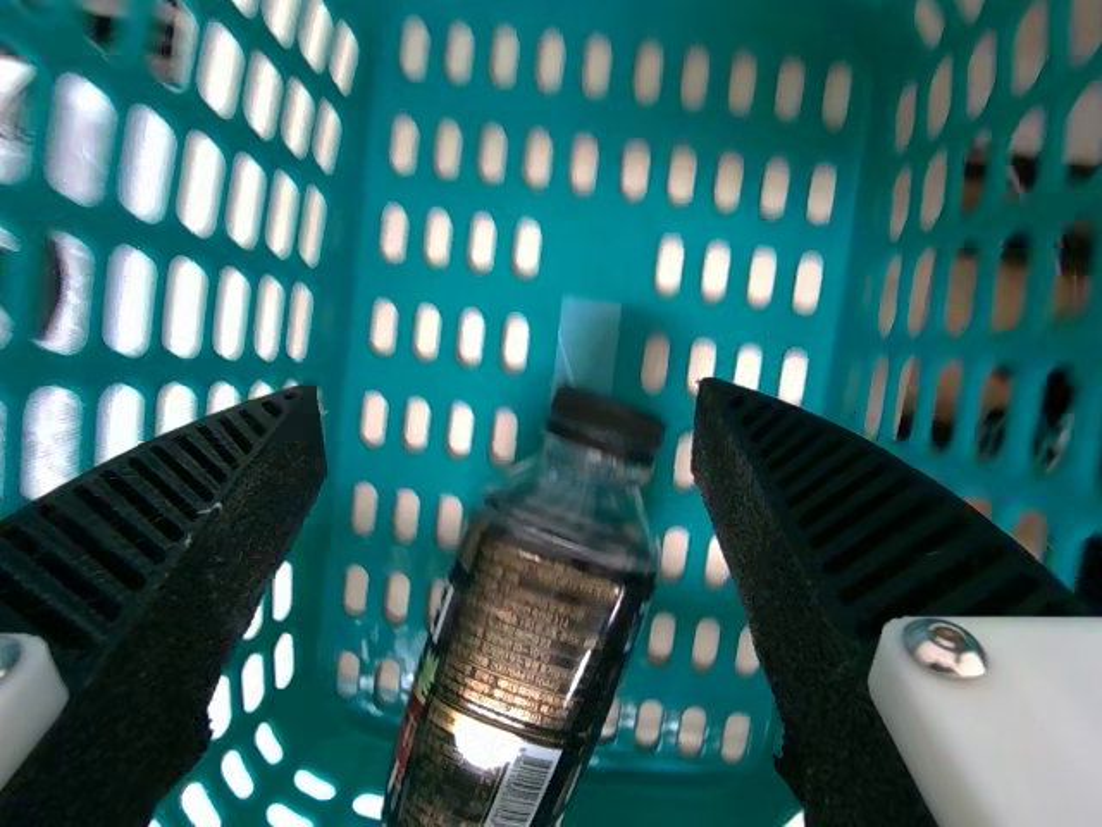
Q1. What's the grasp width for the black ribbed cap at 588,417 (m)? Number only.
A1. 0.017

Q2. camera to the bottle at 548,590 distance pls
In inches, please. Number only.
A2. 8.0

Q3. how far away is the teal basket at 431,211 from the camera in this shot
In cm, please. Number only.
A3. 26.2

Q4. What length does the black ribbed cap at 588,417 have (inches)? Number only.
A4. 1.5

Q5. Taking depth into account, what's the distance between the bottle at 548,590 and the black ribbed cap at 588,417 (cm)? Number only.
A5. 5.6

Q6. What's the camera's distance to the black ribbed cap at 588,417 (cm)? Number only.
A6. 22.0

